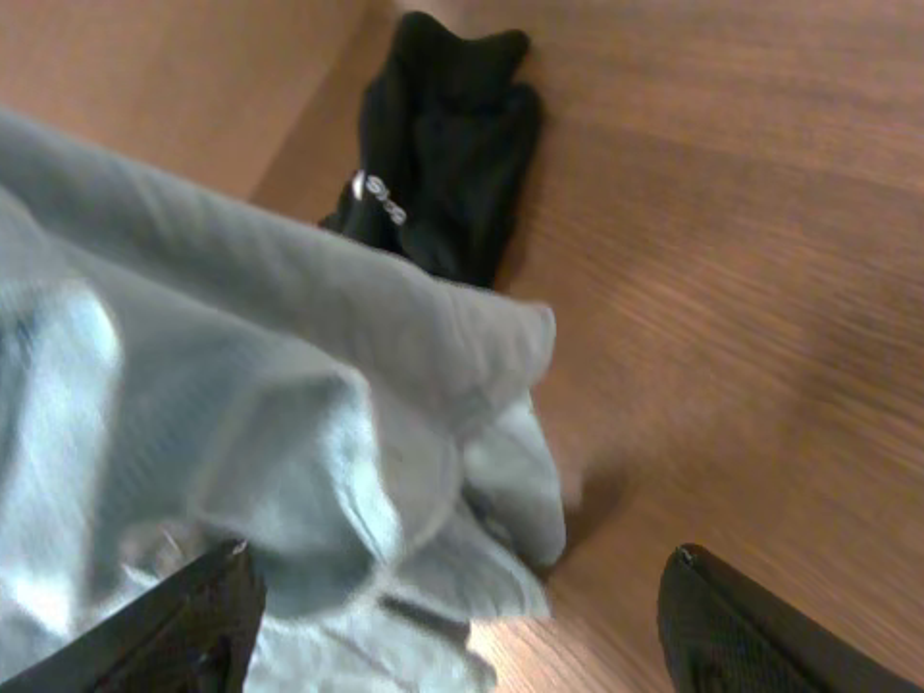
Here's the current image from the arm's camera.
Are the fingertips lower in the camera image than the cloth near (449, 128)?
yes
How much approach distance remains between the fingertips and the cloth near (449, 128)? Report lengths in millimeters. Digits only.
413
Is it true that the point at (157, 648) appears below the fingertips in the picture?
yes
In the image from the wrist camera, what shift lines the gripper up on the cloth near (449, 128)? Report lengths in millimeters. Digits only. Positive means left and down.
(10, -26)
